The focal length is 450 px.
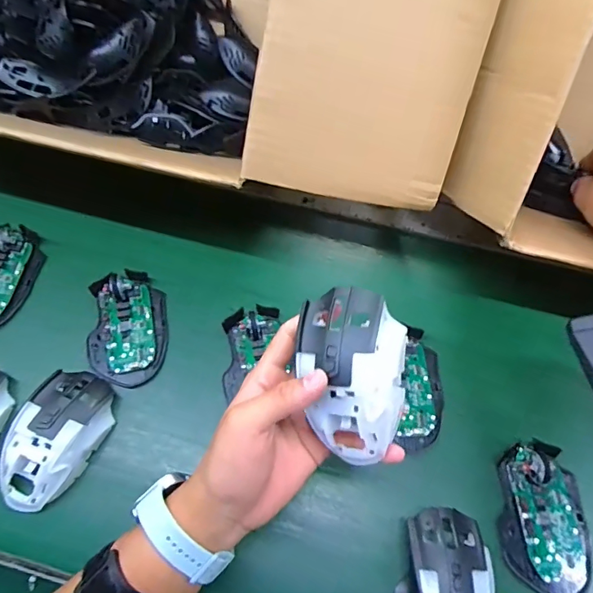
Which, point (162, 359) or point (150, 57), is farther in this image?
point (150, 57)

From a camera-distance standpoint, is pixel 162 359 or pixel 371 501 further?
pixel 162 359

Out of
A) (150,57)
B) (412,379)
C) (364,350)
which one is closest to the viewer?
(364,350)

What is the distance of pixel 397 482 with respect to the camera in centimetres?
39.6

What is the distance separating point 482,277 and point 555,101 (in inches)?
9.67

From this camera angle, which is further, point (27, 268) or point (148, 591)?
point (27, 268)

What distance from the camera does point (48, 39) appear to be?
45.5 cm

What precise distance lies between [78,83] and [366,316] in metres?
0.372

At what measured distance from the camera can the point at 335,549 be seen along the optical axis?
37.3 centimetres

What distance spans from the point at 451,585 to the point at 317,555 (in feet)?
0.342

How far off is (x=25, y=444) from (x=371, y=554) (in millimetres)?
298

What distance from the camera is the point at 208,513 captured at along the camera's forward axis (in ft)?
0.934

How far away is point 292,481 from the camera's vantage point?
318 millimetres

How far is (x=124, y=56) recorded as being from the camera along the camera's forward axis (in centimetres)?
46.5

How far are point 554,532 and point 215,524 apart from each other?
0.281 meters

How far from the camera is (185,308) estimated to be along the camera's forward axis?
45.0 centimetres

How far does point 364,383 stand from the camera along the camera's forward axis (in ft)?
0.904

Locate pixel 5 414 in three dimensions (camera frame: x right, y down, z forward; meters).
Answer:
(-0.256, 0.103, 0.396)

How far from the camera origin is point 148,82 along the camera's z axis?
1.605 feet

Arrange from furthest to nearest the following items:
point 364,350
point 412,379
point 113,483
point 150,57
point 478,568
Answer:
point 150,57
point 412,379
point 113,483
point 478,568
point 364,350

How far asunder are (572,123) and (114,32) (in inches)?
19.37

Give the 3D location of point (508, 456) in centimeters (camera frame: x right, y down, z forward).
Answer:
(18.7, 14.2, 39.8)

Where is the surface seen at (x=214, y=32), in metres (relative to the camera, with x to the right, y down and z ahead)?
(-0.091, -0.293, 0.499)
